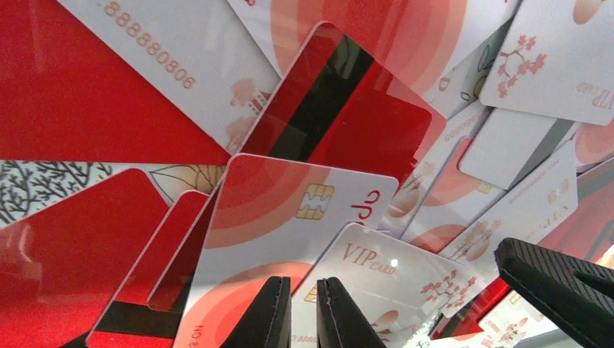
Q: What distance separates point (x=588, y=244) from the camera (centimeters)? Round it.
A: 22 centimeters
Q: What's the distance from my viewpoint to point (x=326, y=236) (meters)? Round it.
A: 0.11 meters
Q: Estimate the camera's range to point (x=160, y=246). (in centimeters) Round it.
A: 9 centimeters
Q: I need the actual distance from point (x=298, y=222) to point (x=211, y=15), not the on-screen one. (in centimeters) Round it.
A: 6 centimeters
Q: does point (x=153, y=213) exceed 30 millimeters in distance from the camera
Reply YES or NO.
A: YES
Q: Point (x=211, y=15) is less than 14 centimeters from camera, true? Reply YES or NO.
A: YES
